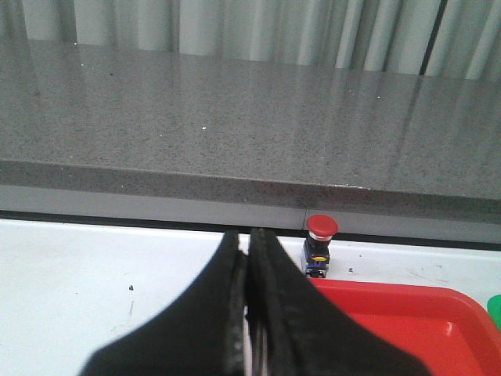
(1) So how far away from us is the red button at column 321, row 225 in this picture in inches? Leave out the unit.
Solution: 19
(2) In this image, is the red button at column 321, row 225 narrower than 0.6 inches?
Solution: No.
